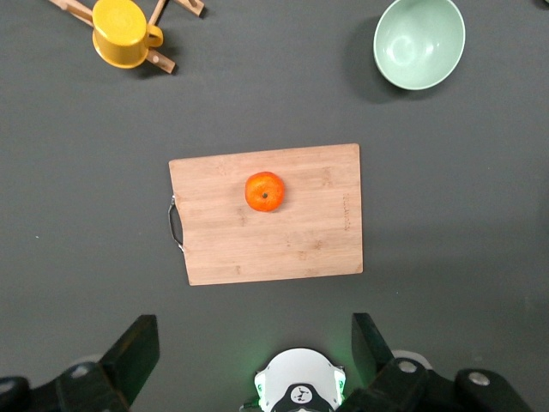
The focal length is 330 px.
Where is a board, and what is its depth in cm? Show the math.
Location: (265, 241)
Edge pixels: (180, 223), (361, 208)
Apparent size = √((361 - 180)² + (223 - 208)²) = 182 px
Real size ≈ 32.8 cm
Depth = focal length · real size / apparent size = 330 · 32.8 / 182 = 59.5 cm
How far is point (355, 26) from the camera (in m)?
0.534
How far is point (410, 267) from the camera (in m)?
0.632
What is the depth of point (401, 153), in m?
0.582
